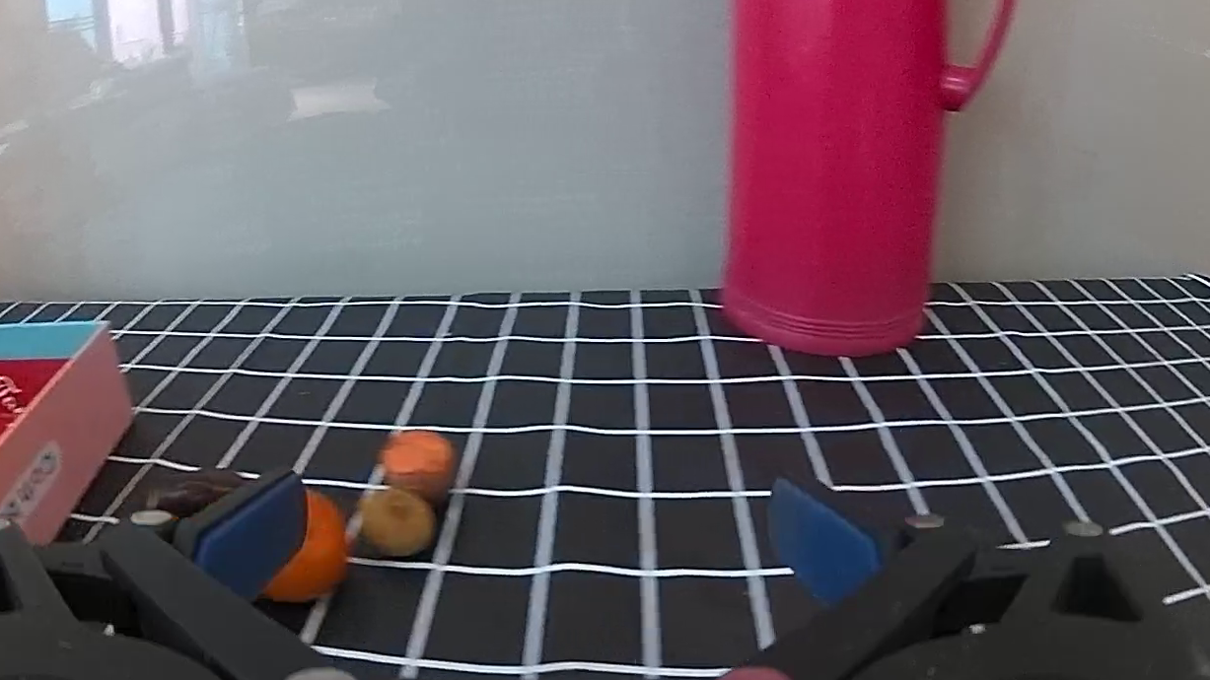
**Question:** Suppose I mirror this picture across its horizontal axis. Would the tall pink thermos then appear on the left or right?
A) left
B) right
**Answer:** B

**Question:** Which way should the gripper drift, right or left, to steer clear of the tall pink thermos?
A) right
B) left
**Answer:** B

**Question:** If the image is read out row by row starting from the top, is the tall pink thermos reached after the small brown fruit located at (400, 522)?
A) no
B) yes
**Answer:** A

